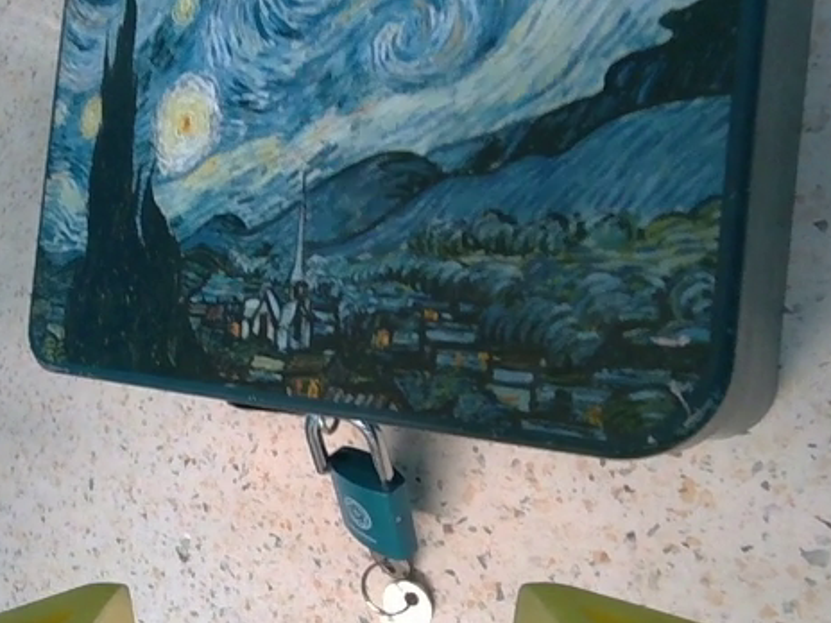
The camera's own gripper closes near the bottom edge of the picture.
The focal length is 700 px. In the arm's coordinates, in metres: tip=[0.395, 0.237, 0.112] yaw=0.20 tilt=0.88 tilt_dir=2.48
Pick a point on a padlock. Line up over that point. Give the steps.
Padlock: pixel (373, 503)
Going straight down, the gripper lands at: (578, 548)
Gap right in the picture ~ -0.042 m
Gap up in the picture ~ 0.011 m
Picture right, in the arm's axes = (cos(yaw), sin(yaw)) = (cos(0.20), sin(0.20)) = (0.980, 0.199)
Picture up, in the arm's axes = (-sin(yaw), cos(yaw)) = (-0.199, 0.980)
Move = gap right * picture right + gap up * picture up = -0.042 * (0.980, 0.199) + 0.011 * (-0.199, 0.980) = (-0.043, 0.002) m
Goal = tip + move = (0.395, 0.237) + (-0.043, 0.002) = (0.352, 0.239) m
Distance to move = sqrt((-0.043)**2 + 0.002**2) = 0.043 m
Lined up to begin with (within 0.02 m)? 0.043 >= 0.02, so no
